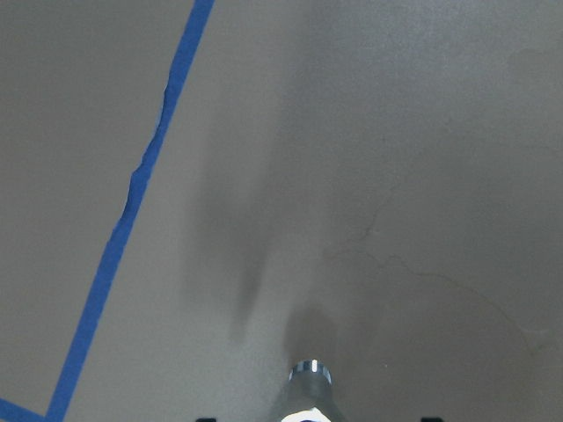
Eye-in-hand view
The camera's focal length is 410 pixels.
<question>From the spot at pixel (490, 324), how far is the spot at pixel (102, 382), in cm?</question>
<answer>20.0 centimeters.</answer>
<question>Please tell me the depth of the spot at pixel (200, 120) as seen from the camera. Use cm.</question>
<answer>21.3 centimeters.</answer>
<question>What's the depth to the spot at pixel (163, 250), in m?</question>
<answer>0.213 meters.</answer>
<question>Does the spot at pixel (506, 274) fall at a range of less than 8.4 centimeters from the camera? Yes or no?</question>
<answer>No.</answer>
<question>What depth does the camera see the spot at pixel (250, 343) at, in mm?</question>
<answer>208 millimeters.</answer>
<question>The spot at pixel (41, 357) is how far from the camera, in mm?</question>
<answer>217 millimeters.</answer>
